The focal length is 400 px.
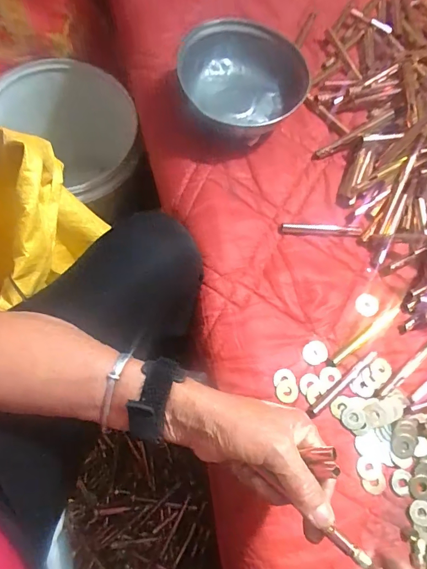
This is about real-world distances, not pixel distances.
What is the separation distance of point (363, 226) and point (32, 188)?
1.182 feet

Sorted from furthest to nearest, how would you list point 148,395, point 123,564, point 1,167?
point 123,564
point 1,167
point 148,395

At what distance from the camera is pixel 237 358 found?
39.3cm

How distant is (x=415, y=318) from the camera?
42.1cm

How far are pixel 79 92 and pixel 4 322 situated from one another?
0.606m

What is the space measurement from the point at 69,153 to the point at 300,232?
665mm

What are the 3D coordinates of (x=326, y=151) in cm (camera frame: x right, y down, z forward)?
(13.1, -15.1, 48.8)

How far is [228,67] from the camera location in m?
0.516

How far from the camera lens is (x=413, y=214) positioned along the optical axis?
47.0 centimetres

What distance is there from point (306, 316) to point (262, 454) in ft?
0.595

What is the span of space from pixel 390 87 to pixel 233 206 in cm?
24.5

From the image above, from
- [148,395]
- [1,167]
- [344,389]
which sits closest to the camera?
[148,395]

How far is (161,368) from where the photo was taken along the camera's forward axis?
314mm

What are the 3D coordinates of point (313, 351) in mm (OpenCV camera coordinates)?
(100, 68, 404)

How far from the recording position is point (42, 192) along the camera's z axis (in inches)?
19.16

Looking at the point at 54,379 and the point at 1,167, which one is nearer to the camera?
the point at 54,379

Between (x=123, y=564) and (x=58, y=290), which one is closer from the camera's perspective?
(x=58, y=290)

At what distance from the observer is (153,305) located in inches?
16.30

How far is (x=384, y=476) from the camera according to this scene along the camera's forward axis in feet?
1.205

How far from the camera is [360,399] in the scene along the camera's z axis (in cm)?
38.9

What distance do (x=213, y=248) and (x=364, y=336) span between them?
17.8 centimetres

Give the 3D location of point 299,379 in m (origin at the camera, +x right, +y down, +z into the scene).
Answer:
(0.083, 0.094, 0.389)

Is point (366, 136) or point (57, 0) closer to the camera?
point (366, 136)
